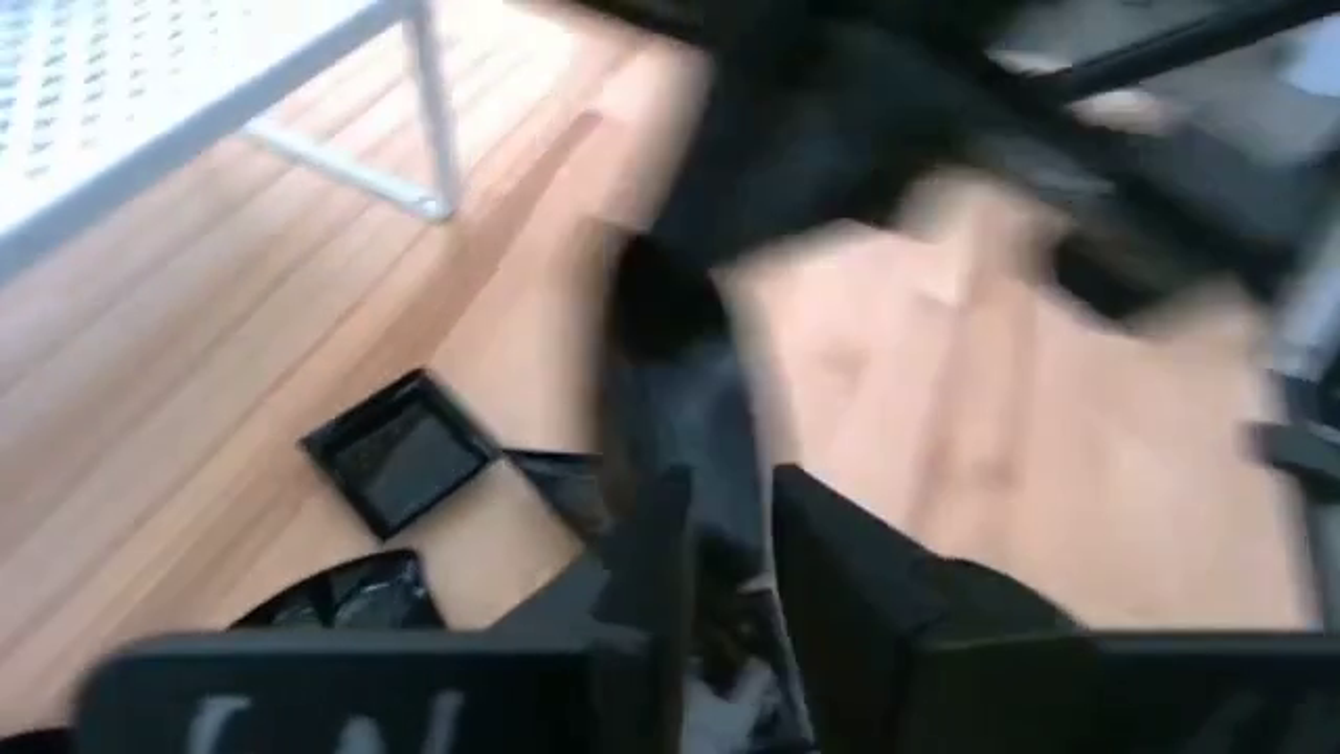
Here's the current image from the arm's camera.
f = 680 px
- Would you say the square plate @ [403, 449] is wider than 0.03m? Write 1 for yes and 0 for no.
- 1
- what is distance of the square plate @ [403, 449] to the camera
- Close to 30.0cm.
